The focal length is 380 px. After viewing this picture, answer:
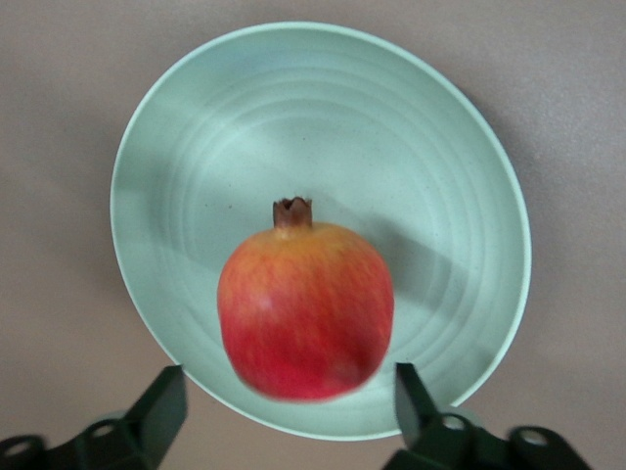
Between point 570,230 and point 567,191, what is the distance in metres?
0.019

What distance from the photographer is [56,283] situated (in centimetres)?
29.5

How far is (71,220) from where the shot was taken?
0.270 m

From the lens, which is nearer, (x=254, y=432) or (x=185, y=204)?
(x=185, y=204)

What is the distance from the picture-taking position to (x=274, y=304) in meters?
0.144

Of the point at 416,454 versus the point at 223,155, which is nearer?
the point at 416,454

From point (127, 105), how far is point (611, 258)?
0.271 meters

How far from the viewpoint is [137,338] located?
0.940ft

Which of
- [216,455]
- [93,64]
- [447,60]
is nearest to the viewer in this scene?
[447,60]

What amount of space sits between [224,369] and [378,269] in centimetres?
14.3

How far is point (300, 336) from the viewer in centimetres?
14.2

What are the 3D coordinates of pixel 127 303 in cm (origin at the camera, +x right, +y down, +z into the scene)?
(-13.9, 4.9, 27.8)

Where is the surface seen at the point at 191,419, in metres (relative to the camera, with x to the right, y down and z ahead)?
(-0.098, 0.145, 0.297)

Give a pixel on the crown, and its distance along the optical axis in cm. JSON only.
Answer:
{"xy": [291, 211], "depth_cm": 16.1}

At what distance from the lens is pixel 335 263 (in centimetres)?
15.0

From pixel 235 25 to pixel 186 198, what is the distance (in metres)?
0.098

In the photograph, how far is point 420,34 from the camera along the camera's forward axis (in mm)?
169

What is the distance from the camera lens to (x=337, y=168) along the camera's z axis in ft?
0.641
